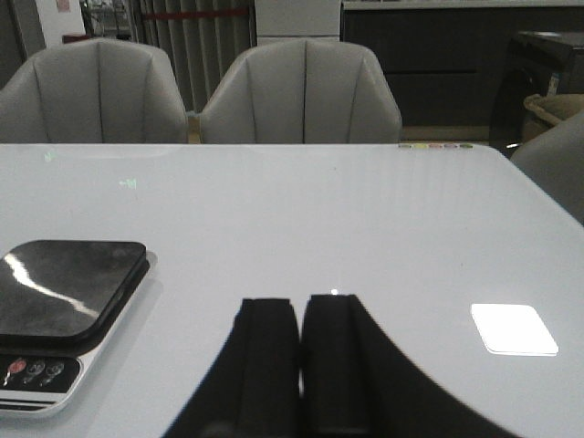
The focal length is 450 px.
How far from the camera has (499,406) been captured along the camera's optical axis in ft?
1.043

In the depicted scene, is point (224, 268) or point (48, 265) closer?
point (48, 265)

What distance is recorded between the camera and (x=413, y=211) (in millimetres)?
604

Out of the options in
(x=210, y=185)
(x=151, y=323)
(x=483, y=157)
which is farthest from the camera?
(x=483, y=157)

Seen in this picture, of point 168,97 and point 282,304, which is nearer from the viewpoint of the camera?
point 282,304

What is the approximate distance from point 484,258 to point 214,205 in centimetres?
35.2

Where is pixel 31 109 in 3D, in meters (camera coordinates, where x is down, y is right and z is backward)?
(-0.243, -0.636, -1.119)

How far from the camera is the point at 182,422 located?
6.6 centimetres

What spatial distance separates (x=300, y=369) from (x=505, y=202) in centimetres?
61.1

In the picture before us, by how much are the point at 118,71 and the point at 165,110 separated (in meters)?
0.190

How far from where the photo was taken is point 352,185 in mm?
686

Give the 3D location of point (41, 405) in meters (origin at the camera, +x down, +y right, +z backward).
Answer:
(0.130, -0.163, -0.298)

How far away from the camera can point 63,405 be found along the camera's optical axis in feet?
0.986

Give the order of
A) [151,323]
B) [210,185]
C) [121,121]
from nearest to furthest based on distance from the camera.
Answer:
[151,323] → [210,185] → [121,121]

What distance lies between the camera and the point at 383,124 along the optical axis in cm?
102.3

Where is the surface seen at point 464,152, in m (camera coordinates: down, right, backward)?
(-0.099, 0.311, -0.804)

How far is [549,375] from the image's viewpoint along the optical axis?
342mm

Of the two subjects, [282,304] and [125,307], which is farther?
[125,307]

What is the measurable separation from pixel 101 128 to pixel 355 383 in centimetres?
124.8

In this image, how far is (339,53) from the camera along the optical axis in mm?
1117

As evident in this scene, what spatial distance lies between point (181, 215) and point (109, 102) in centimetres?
70.7

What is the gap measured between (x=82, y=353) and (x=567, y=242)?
1.681 feet

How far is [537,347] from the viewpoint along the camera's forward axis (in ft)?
1.212
